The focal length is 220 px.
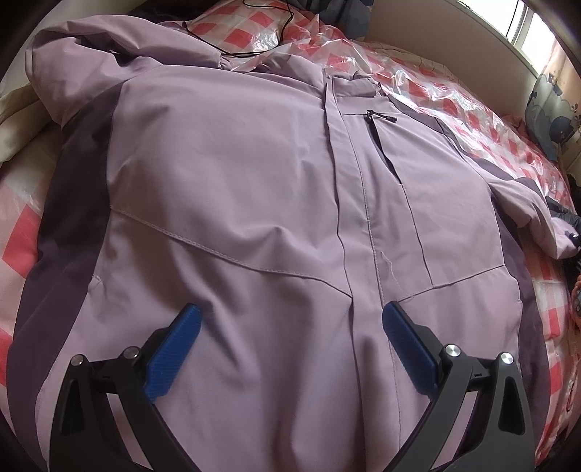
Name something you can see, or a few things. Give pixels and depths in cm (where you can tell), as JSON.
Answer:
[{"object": "black cable", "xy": [247, 55]}, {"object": "dark garment", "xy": [567, 214]}, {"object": "large lilac jacket", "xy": [236, 189], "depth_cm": 13.0}]

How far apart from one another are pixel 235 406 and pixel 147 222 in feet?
0.36

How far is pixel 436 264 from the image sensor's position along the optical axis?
0.452ft

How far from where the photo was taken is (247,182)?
135mm

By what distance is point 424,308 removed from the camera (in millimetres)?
122

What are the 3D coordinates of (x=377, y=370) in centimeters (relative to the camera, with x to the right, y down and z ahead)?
(4.9, 7.0, 10.3)

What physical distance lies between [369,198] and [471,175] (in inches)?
7.06

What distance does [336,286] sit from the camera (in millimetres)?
122

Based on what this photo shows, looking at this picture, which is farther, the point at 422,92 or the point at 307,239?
the point at 422,92

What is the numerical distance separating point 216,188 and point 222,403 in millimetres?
119

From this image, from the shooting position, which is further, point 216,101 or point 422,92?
point 422,92

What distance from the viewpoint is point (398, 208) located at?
6.32 inches

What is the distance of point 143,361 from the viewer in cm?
6.0

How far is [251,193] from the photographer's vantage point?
5.27 inches

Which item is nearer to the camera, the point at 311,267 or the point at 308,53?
the point at 311,267

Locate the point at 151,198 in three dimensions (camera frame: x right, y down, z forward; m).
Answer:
(-0.079, -0.026, 0.109)

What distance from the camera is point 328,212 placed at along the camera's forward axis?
0.15 m

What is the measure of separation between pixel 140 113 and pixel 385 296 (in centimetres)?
20.5
